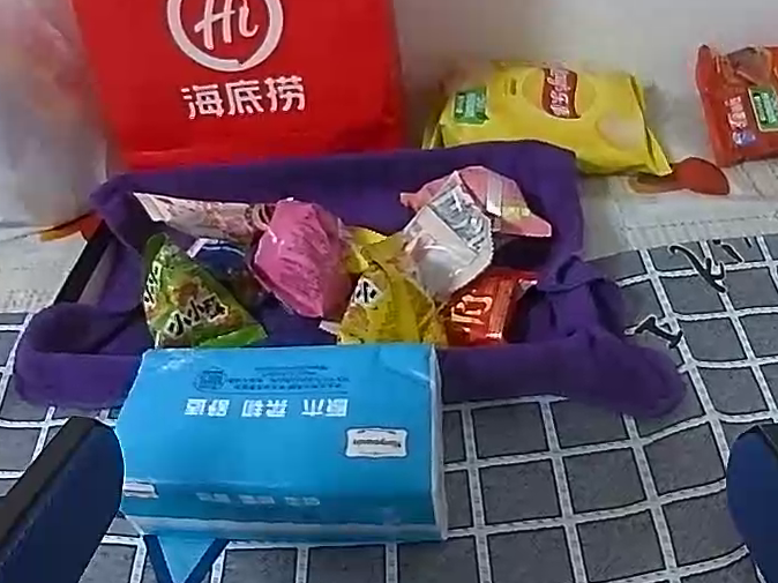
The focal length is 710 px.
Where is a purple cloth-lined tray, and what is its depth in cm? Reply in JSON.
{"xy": [569, 344], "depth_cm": 36.0}
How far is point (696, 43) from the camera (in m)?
0.606
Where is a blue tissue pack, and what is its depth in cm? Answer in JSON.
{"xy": [241, 443], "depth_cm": 30.0}
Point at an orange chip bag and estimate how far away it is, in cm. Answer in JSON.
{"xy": [768, 99], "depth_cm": 54.9}
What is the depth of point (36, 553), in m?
0.077
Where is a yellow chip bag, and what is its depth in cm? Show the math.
Location: (588, 116)
Edge pixels: (441, 106), (648, 128)
Size in the image = √((648 − 441)² + (128 − 106)²) = 208 px
True size ≈ 16.5 cm
Distance = focal length × true size / size in the image = 710 × 16.5 / 208 = 56.3 cm
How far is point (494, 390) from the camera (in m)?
0.376
